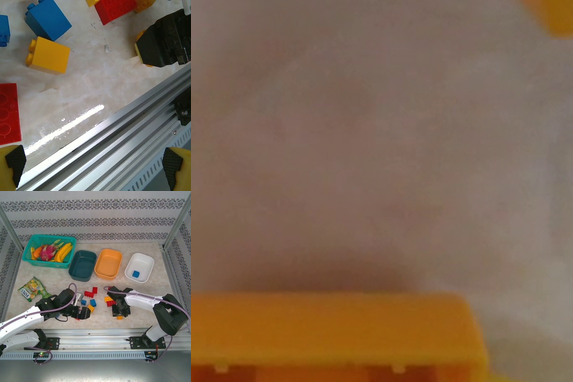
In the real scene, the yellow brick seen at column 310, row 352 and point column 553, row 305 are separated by four centimetres, point to point.
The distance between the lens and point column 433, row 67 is seven centimetres.
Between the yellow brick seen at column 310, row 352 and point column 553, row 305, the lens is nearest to the yellow brick seen at column 310, row 352.
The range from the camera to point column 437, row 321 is seven centimetres.
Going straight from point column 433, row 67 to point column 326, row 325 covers three centimetres.
